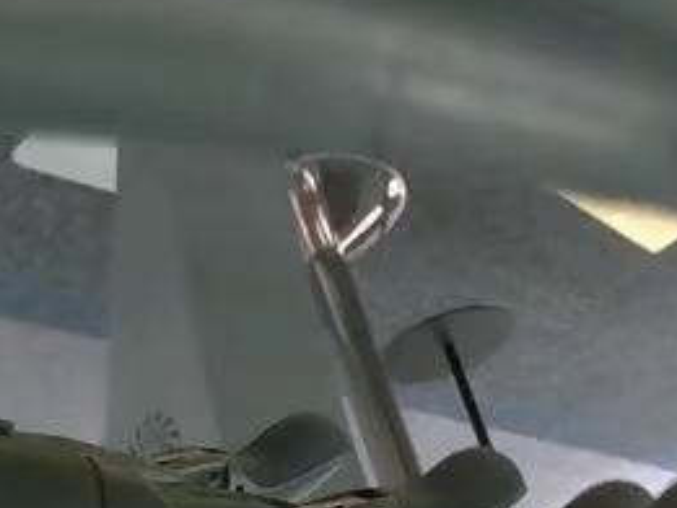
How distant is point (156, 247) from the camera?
4.483 feet

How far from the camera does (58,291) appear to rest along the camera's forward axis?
1.903m

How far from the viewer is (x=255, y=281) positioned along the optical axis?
139.7cm

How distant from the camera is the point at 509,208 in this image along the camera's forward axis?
2062 mm

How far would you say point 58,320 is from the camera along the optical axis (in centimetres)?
199.0

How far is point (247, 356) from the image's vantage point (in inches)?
52.46

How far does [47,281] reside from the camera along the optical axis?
1.873 metres

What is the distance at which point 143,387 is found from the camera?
52.39 inches
